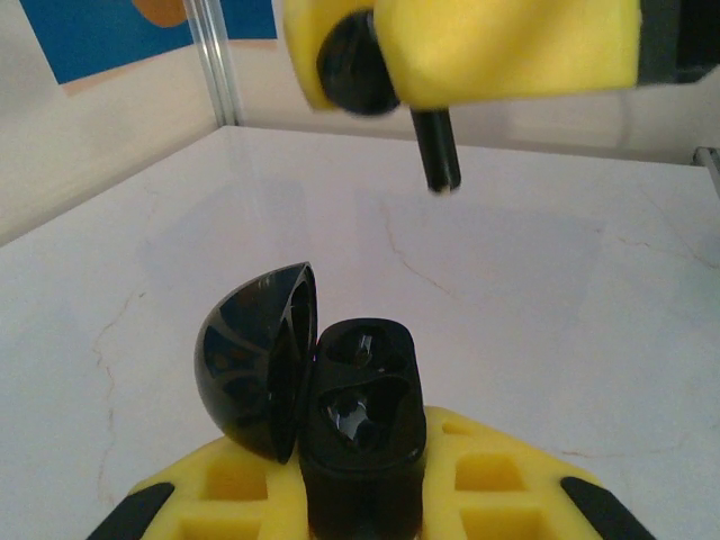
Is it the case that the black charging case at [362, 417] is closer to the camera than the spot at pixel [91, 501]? Yes
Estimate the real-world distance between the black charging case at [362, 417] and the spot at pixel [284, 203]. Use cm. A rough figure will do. 46 cm
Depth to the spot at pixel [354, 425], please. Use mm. 74 mm
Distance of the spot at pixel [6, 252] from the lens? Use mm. 473 mm
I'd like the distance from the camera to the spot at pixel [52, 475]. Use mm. 259 mm
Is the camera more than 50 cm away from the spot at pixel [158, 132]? Yes
